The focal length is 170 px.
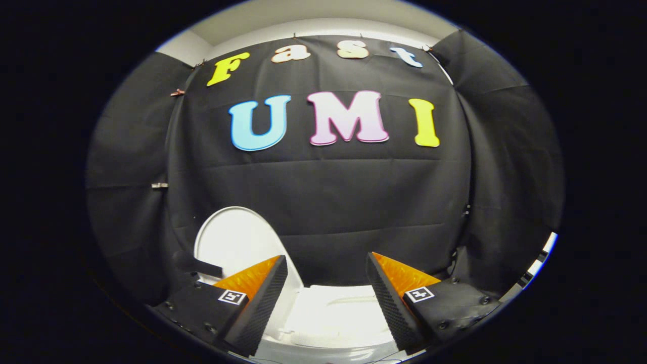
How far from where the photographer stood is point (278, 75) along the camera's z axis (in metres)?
0.660

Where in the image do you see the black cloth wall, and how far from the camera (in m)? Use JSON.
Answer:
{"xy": [328, 202], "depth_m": 0.713}

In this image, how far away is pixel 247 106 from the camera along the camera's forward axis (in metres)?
0.667

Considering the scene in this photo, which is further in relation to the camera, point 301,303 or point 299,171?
point 299,171

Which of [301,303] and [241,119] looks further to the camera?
[241,119]

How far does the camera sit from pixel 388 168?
0.707 meters

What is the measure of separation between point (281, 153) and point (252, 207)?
309mm

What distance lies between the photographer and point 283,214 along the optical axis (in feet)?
2.336

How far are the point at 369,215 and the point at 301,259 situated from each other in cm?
40.6

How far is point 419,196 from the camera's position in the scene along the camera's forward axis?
72.0 centimetres

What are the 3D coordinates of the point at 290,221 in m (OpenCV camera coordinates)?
(-0.165, 0.166, 0.715)

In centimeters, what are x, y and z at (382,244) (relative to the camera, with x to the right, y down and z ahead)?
(26.5, 31.1, 73.6)

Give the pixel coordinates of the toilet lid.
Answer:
(237, 248)

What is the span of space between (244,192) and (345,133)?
552 mm

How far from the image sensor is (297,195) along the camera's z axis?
708mm

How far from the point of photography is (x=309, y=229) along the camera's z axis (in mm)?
721

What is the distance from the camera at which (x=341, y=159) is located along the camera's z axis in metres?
0.701

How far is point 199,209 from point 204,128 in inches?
20.03
